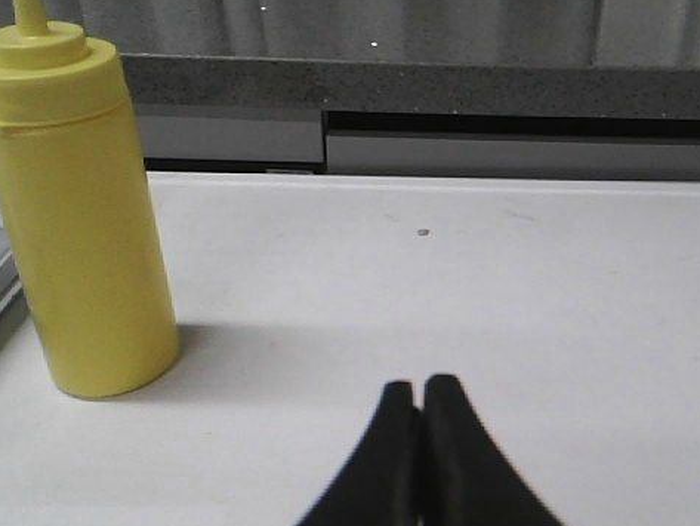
the bottle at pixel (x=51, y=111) forward separation from the fingertips along the tool axis	188 mm
Wrist camera up/down from the gripper axis toward the bottle	up
the bottle L-R distance from jaws	left 149 mm
